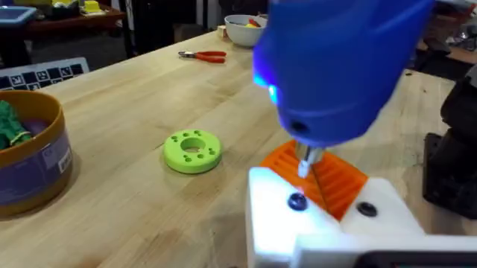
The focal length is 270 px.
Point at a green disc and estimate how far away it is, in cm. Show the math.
Pixel: (192, 148)
Edge pixels: (163, 151), (220, 151)
Size in the image = 220 − 163 = 57 px
Physical size ≈ 8.5 cm
Depth = focal length × physical size ÷ size in the image = 270 × 8.5 ÷ 57 = 40.3 cm
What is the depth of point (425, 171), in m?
0.434
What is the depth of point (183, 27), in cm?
229.3
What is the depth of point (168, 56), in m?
0.757
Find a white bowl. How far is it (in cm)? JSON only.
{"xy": [244, 36], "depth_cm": 83.5}
